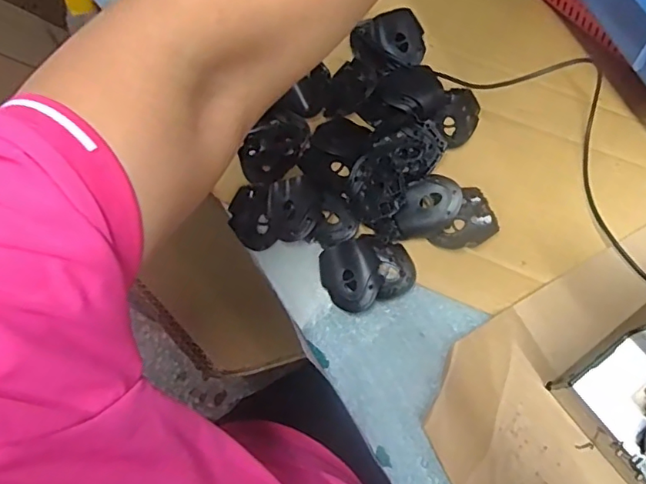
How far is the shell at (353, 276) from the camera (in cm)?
44.9
